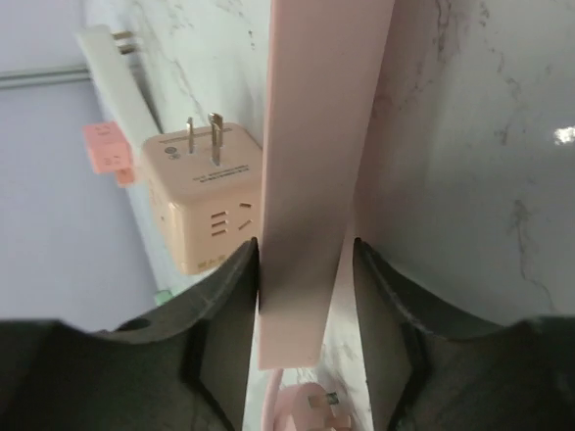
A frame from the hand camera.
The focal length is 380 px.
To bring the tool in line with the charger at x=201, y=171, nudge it left.
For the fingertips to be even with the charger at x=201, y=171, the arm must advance 5 cm.
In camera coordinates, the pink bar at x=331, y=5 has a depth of 9 cm.
